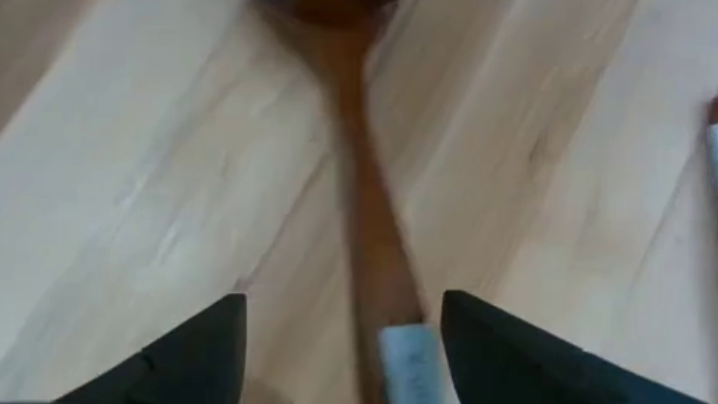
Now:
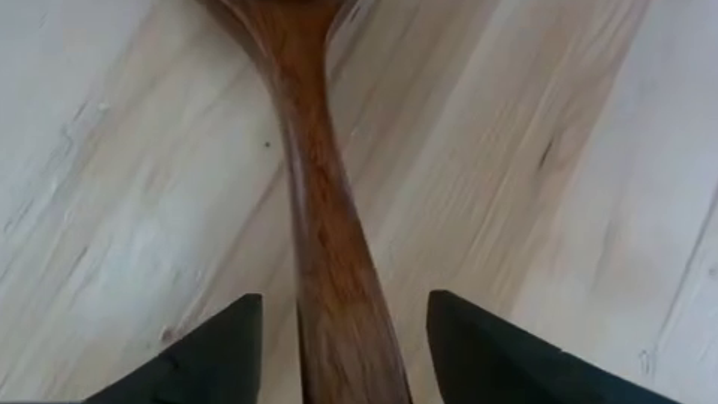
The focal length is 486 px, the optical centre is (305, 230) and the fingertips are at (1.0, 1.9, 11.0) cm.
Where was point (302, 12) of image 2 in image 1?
[346, 37]
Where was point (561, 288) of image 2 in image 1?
[550, 253]
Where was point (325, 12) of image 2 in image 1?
[363, 37]
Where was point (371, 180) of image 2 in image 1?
[398, 167]
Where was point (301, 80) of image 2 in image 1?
[344, 93]
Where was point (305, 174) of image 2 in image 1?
[350, 169]
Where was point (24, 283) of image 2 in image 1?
[126, 249]
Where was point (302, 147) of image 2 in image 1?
[348, 147]
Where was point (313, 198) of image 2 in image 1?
[356, 188]
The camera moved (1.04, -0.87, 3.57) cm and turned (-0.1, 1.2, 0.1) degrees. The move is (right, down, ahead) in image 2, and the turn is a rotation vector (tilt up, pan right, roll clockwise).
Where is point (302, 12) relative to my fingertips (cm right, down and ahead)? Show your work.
Same point in image 1: (346, 37)
Lens distortion: small
Without the rotation = (346, 37) rotated by (0.1, -1.2, -0.1) degrees = (335, 36)
Parallax in x = 335 - 302 = 33 px
Pixels from centre = 335 - 305 = 30 px
Depth = (focal length · move right - pixels from centre · move ahead) / parallax = (486 · 1.04 - 30 · 3.57) / 33 = (505.44 - 107.1) / 33 = 398.34 / 33 = 12.1 cm
Right of the camera = (x - centre x) · depth / focal length = (302 - 305) · 12.1 / 486 = -0.1 cm
Down from the camera = (y - centre y) · depth / focal length = (12 - 230) · 12.1 / 486 = -5.4 cm
From the fingertips = (right, down, depth) - fingertips = (-0.1, -5.4, 12.1) - (1.0, 1.9, 11.0) = (-1.1, -7.3, 1.1) cm
Between the fingers? no
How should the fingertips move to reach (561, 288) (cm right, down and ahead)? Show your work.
Same point in image 1: (550, 253)
Lens distortion: small
Without the rotation = (550, 253) rotated by (0.1, -1.2, -0.1) degrees = (537, 252)
Parallax in y = 252 - 288 = -36 px
Pixels from centre = 252 - 230 = 22 px
Depth = (focal length · move down - pixels from centre · move ahead) / parallax = (486 · (-0.87) - 22 · 3.57) / (-36) = (-422.82 - 78.54) / (-36) = -501.36 / (-36) = 13.9 cm
Right of the camera = (x - centre x) · depth / focal length = (561 - 305) · 13.9 / 486 = 7.3 cm
Down from the camera = (y - centre y) · depth / focal length = (288 - 230) · 13.9 / 486 = 1.7 cm
From the fingertips = (right, down, depth) - fingertips = (7.3, 1.7, 13.9) - (1.0, 1.9, 11.0) = (6.3, -0.2, 2.9) cm
Between the fingers? no
